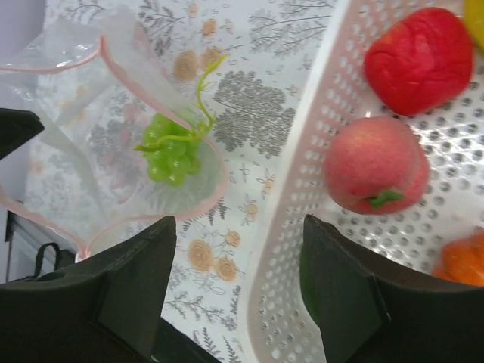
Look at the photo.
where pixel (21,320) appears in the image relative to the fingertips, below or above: below
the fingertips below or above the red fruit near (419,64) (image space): below
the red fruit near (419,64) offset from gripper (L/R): 112 mm right
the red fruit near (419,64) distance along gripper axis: 96 mm
